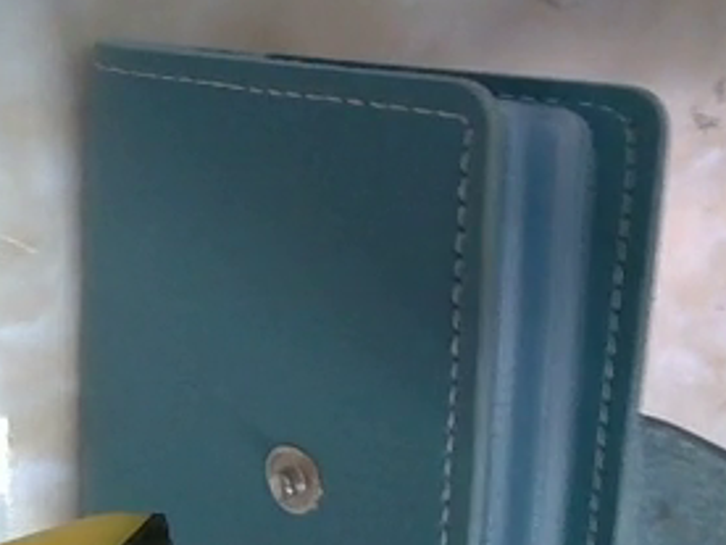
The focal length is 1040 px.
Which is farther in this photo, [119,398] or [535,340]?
[119,398]

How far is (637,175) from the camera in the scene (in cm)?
12.0

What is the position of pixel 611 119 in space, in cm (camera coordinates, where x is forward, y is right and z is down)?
(12.0, 3.0, -1.8)

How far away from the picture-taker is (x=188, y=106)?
13.9cm

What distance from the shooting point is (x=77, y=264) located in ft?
0.526

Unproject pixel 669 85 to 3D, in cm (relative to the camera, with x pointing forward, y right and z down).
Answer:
(23.7, 7.3, -4.4)

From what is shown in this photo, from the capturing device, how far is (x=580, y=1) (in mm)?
213

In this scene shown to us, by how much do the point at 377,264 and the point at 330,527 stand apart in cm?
3.5

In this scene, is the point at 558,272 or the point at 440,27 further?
the point at 440,27

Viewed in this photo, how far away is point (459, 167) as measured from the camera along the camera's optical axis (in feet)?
0.372

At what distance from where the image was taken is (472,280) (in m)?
0.115

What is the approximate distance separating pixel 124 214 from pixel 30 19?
0.030m

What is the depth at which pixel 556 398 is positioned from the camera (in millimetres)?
128

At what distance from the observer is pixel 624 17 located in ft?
0.729

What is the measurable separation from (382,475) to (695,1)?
0.527ft
